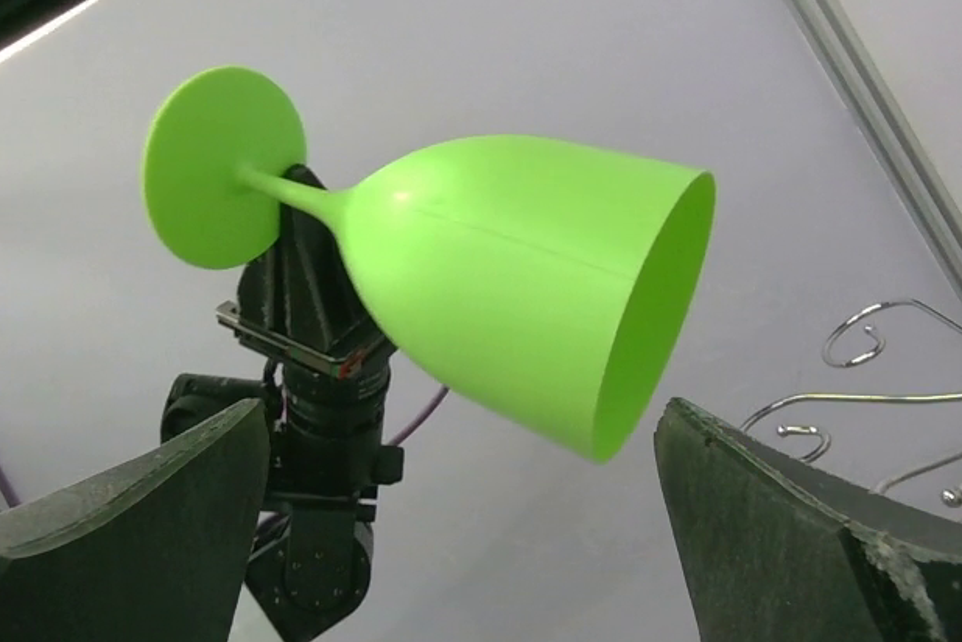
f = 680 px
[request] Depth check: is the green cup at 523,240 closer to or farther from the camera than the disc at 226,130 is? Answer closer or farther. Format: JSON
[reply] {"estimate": "closer"}
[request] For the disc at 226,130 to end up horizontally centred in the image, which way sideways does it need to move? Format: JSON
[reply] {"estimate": "right"}
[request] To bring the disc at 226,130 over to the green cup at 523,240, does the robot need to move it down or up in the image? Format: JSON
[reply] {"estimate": "down"}
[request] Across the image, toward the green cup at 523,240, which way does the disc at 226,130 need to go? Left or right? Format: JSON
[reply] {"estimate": "right"}
